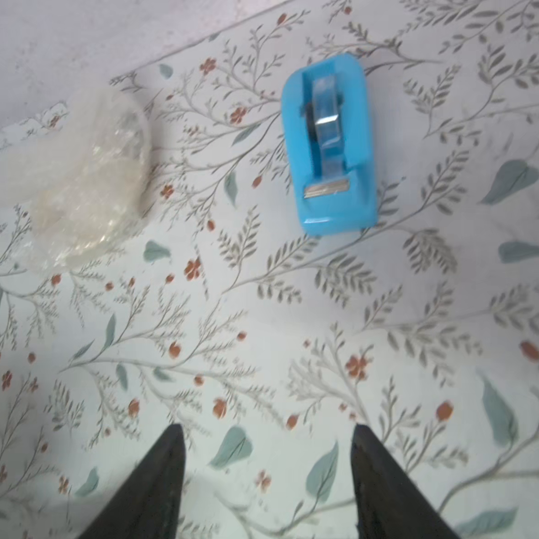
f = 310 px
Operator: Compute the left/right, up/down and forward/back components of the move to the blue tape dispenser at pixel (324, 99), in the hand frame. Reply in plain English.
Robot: 32mm to the right, 90mm up and 142mm forward in the gripper frame.
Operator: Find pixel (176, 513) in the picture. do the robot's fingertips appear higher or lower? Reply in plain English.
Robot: The robot's fingertips are higher in the picture.
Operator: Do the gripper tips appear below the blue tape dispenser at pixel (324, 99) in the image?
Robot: Yes.
